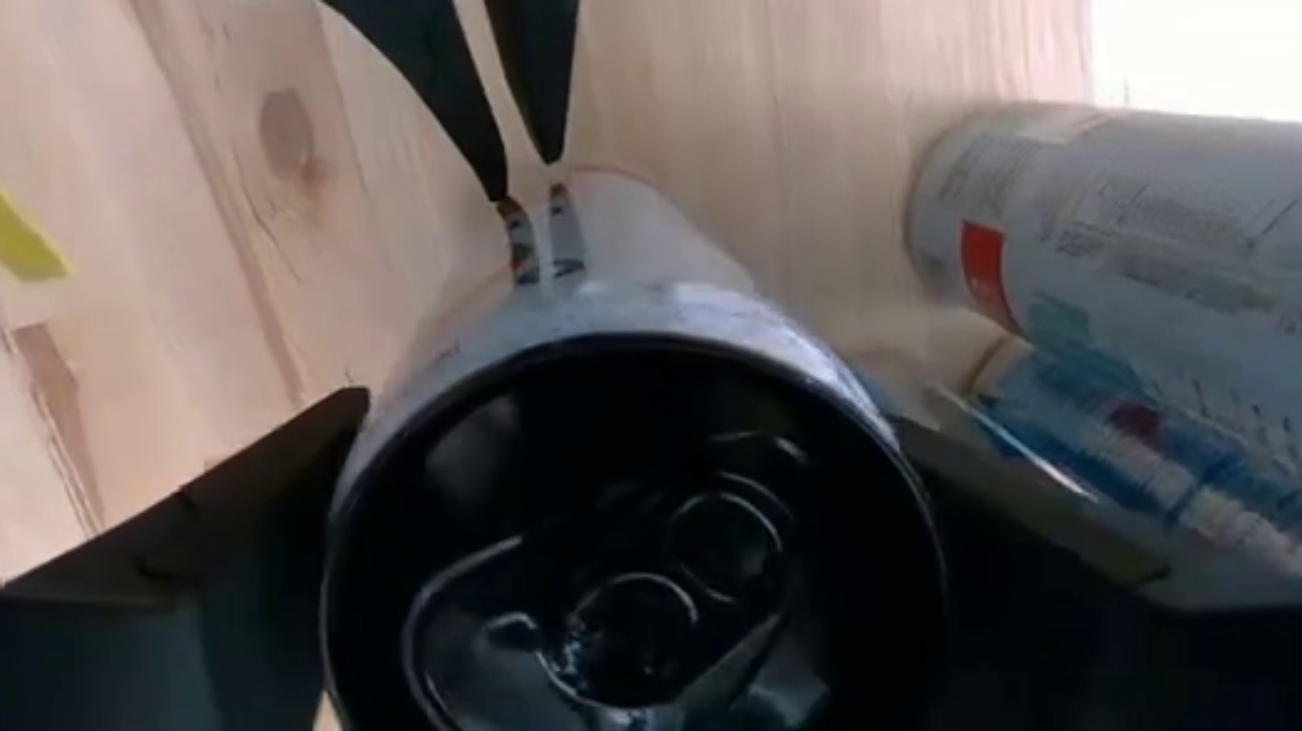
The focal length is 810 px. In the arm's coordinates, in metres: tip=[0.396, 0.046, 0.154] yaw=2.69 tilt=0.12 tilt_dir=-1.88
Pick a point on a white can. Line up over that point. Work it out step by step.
White can: pixel (1114, 225)
Where the gripper would land: (614, 420)
Gap right in the picture ≈ 0.092 m
Gap up in the picture ≈ 0.020 m
Picture right, in the arm's axes = (cos(yaw), sin(yaw)) = (cos(2.69), sin(2.69)) = (-0.900, 0.436)
Picture up, in the arm's axes = (-sin(yaw), cos(yaw)) = (-0.436, -0.900)
Move = gap right * picture right + gap up * picture up = 0.092 * (-0.900, 0.436) + 0.020 * (-0.436, -0.900) = (-0.092, 0.022) m
Goal = tip + move = (0.396, 0.046) + (-0.092, 0.022) = (0.304, 0.068) m
Distance to move = sqrt((-0.092)^2 + 0.022^2) = 0.095 m
Lined up already (within 0.02 m)? 0.095 >= 0.02, so no
